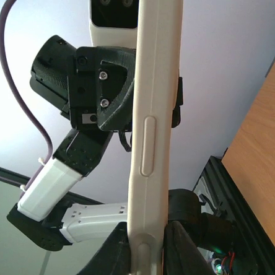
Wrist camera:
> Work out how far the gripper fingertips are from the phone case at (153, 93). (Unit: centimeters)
~5.4 cm
